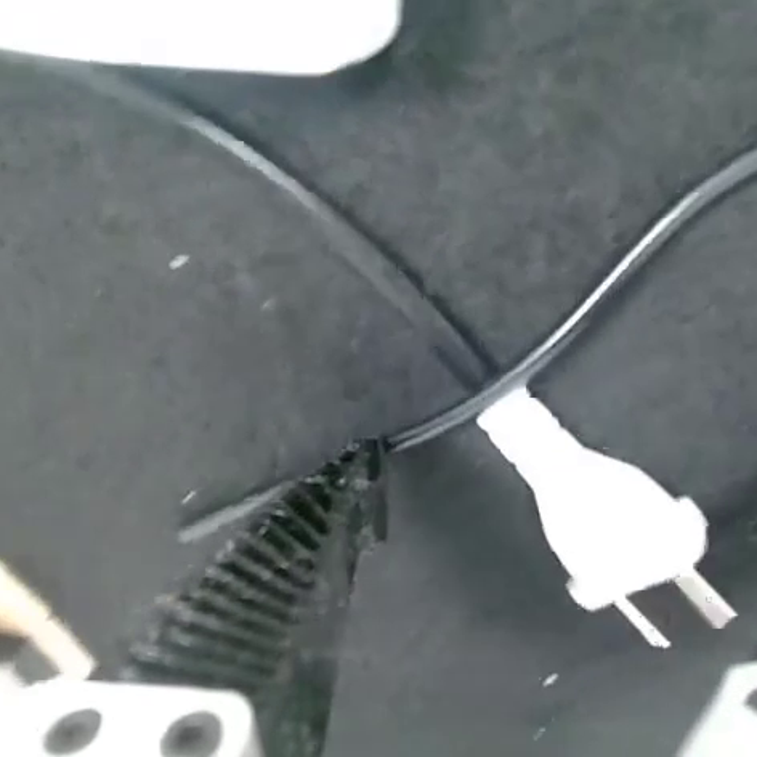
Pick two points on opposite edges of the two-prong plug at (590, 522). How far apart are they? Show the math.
True span ≈ 2.2 cm
Opposite edges: (548, 545), (660, 486)
Span in the image = √((660 − 548)² + (545 − 486)²) = 127 px
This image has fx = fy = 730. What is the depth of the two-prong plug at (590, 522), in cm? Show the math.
Depth = focal length × true span ÷ span in the image = 730 × 2.2 ÷ 127 = 12.6 cm
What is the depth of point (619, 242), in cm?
10.3
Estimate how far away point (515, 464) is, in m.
0.123
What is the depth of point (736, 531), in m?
0.125
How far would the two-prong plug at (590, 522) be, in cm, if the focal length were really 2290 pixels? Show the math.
Depth = focal length × true span ÷ span in the image = 2290 × 2.2 ÷ 127 = 39.7 cm
